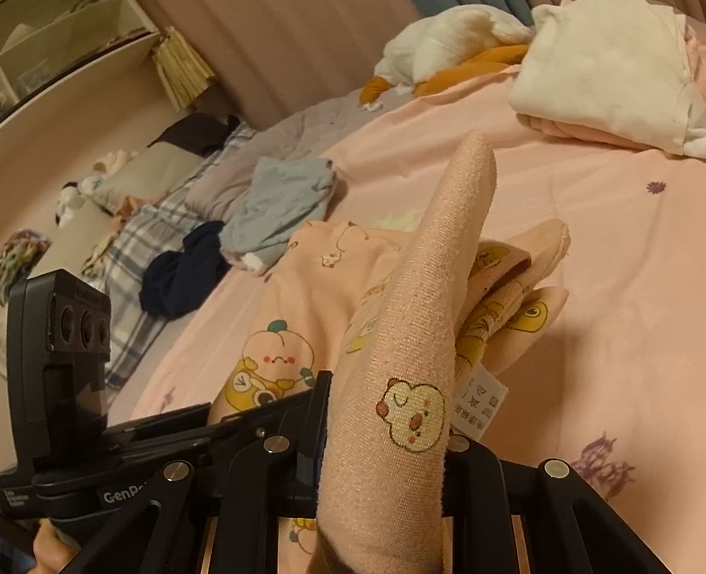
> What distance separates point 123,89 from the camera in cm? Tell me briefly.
Its depth is about 117.4 cm.
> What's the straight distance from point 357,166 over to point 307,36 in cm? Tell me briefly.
Estimated: 96.6 cm.
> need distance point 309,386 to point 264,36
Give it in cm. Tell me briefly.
Roughly 154.8 cm in a straight line.
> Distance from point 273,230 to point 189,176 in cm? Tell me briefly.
I get 78.3 cm.
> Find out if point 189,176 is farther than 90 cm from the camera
yes
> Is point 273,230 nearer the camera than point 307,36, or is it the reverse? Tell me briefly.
The nearer one is point 273,230.
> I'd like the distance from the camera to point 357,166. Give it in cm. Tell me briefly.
About 61.1 cm from the camera.
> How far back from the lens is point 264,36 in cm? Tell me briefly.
Estimated at 112.9 cm.
